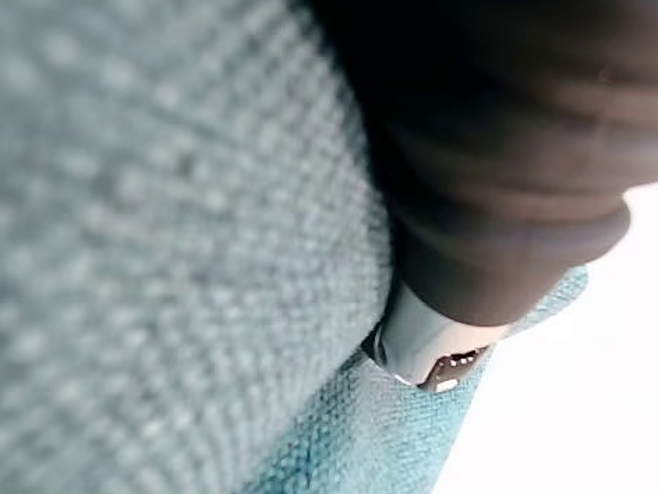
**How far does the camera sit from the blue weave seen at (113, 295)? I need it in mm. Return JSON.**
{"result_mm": 54}

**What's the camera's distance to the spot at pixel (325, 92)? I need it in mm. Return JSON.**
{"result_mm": 66}

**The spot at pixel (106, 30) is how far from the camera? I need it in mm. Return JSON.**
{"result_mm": 51}

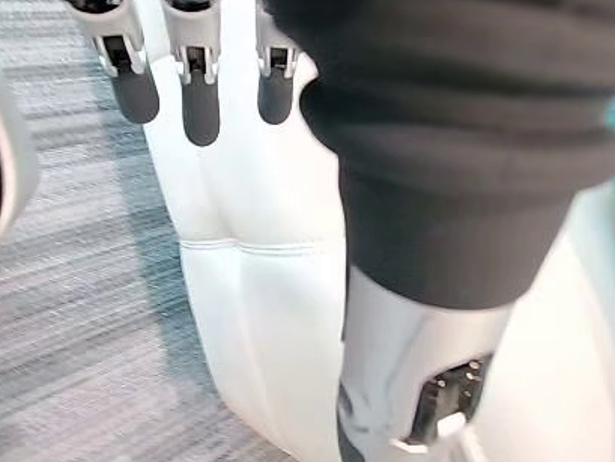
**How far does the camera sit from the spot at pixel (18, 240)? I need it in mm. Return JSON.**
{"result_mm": 506}

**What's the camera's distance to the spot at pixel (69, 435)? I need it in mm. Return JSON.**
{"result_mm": 527}

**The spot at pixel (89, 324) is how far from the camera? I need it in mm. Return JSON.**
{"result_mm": 543}

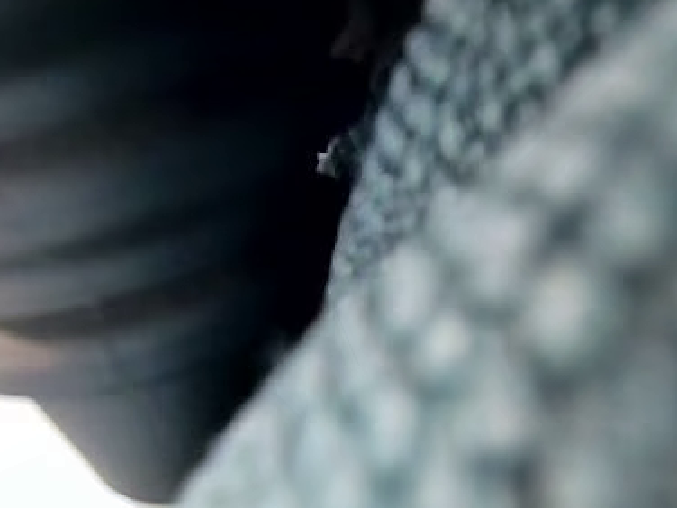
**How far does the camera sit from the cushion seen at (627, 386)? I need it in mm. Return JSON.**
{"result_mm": 49}

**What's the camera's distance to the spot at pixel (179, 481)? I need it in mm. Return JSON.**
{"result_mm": 87}

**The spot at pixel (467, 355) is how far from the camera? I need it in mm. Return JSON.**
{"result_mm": 59}

